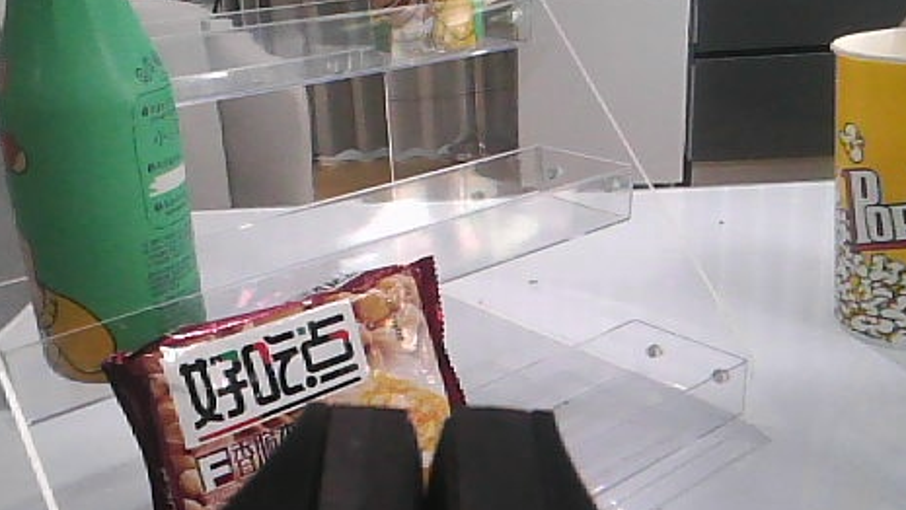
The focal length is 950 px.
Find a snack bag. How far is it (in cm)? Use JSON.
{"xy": [215, 394], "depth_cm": 34.8}
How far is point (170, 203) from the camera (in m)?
0.37
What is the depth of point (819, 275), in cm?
70.1
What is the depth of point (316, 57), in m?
0.47
